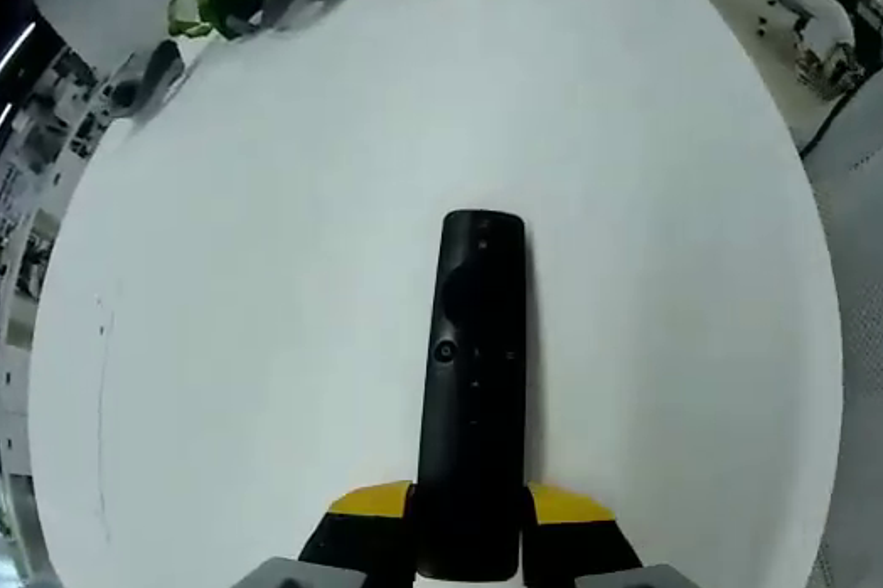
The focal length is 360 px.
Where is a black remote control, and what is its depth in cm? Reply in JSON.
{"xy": [470, 479], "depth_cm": 10.6}
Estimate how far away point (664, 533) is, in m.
0.119
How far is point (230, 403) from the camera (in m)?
0.167
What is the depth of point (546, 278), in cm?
16.1
